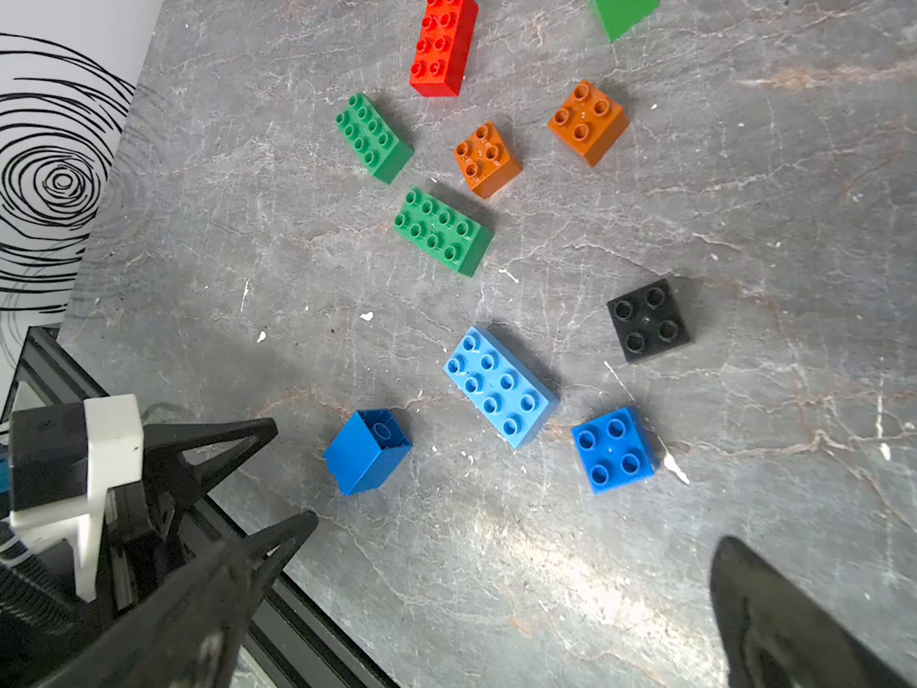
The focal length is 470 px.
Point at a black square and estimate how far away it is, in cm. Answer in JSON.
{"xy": [645, 315], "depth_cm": 23.7}
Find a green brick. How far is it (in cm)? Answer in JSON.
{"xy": [448, 236], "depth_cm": 30.2}
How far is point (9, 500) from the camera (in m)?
0.217
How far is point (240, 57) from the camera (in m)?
0.481
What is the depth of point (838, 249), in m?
0.218
